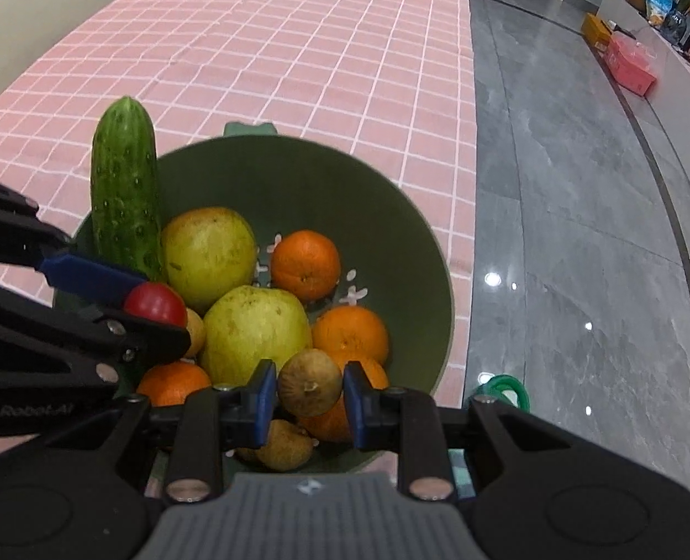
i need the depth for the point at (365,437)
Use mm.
~100mm
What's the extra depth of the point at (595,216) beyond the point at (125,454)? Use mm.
~876mm
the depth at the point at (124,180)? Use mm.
~170mm
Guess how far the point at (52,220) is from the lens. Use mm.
~276mm
